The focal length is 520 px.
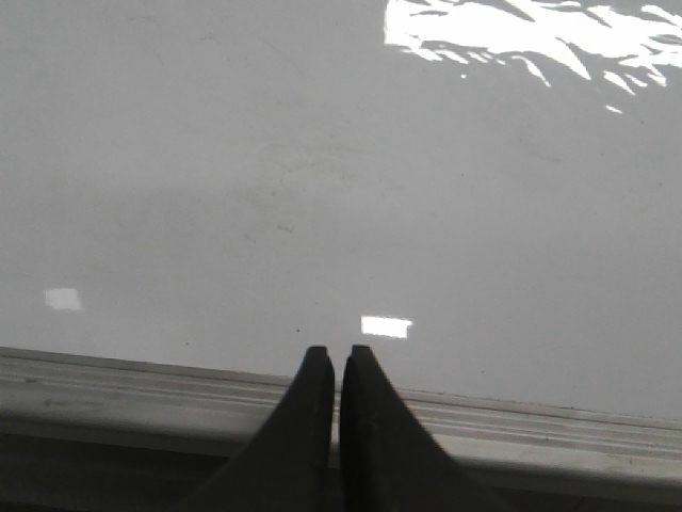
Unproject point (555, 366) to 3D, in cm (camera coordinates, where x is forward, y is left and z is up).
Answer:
(17.0, -6.9, -4.2)

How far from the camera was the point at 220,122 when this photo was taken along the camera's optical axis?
175mm

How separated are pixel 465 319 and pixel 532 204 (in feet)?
0.143

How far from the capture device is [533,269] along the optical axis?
17.2 cm

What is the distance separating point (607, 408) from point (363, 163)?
0.363 feet

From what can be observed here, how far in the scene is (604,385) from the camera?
170 millimetres

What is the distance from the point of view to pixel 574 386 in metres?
0.170

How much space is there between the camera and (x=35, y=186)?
0.563 ft

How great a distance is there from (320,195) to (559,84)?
0.088m

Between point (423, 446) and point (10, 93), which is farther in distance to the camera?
point (10, 93)

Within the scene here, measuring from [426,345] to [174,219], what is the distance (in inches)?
3.61

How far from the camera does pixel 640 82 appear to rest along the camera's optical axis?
178 millimetres

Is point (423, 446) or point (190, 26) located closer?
point (423, 446)

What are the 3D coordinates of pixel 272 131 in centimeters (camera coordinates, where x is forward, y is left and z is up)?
(17.5, 2.3, 3.4)

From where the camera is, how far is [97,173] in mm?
172

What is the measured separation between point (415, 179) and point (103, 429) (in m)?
0.125

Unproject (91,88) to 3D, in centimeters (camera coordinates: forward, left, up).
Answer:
(17.4, 8.2, 4.8)

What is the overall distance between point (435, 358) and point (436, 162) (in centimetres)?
6.4

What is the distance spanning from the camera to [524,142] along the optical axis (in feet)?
0.573

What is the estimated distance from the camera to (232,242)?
0.172m
